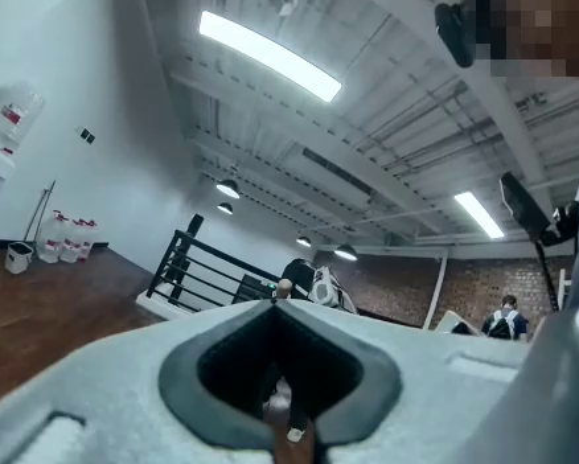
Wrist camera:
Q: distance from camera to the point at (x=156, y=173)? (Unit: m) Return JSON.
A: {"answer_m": 3.313}
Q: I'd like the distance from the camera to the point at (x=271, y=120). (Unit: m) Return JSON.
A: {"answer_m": 2.304}
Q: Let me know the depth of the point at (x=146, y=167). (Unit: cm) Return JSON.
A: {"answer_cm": 283.8}
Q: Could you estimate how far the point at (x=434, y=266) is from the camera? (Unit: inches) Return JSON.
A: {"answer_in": 144.0}
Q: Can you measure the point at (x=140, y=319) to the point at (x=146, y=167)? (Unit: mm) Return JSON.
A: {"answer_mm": 2498}
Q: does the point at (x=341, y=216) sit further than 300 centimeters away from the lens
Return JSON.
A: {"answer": true}
